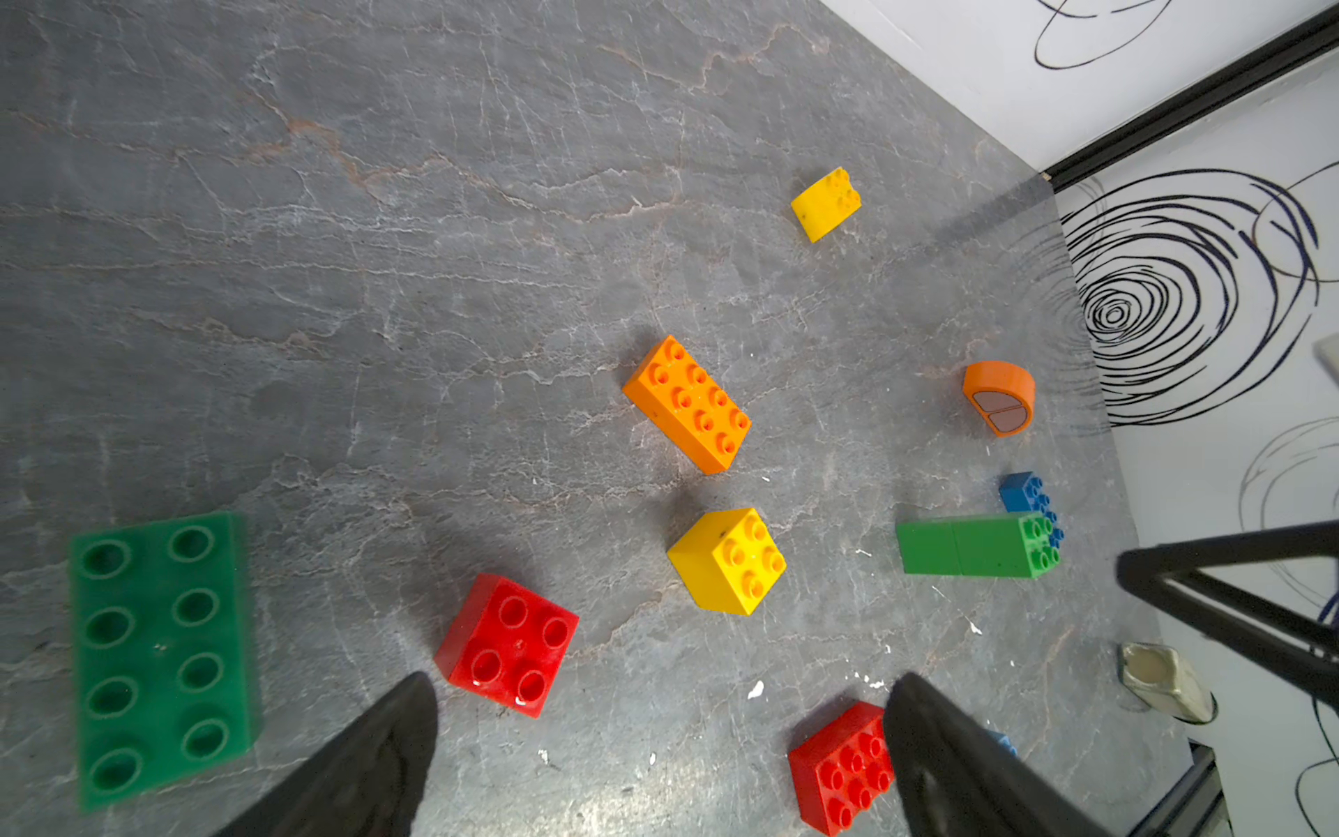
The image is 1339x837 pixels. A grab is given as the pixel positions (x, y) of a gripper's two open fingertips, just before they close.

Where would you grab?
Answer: [[468, 551], [532, 721]]

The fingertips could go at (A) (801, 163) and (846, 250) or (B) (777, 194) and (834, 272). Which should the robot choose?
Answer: A

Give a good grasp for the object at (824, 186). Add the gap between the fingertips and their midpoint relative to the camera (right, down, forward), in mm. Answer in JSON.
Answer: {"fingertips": [[802, 174], [840, 240]], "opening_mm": 53, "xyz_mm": [118, -151, 348]}

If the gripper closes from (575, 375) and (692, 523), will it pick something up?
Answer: No

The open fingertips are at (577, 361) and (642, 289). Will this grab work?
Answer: No

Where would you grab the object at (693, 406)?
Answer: [[648, 468], [709, 353]]

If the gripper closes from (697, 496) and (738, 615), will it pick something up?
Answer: Yes

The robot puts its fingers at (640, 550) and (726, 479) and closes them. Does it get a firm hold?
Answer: No

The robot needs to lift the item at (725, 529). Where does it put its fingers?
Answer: [[674, 493], [748, 624]]

